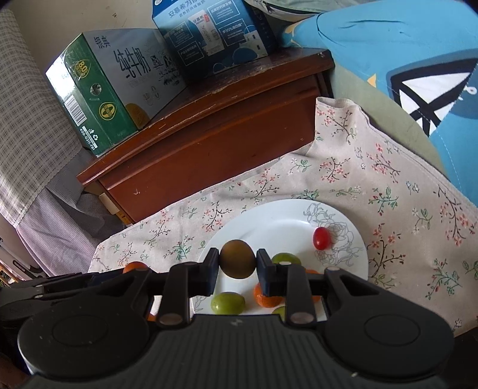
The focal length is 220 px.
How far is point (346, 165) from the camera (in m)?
0.305
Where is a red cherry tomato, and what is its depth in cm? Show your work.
Location: (321, 238)
Opposite edges: (322, 226), (322, 250)
Apparent size = 250 - 226 = 24 px
Physical size ~ 2.6 cm
Depth = focal length * physical size / apparent size = 220 * 2.6 / 24 = 23.8 cm
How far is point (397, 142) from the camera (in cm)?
17.3
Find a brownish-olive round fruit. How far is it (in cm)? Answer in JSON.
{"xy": [238, 259], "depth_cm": 13.5}
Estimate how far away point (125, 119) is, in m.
0.299
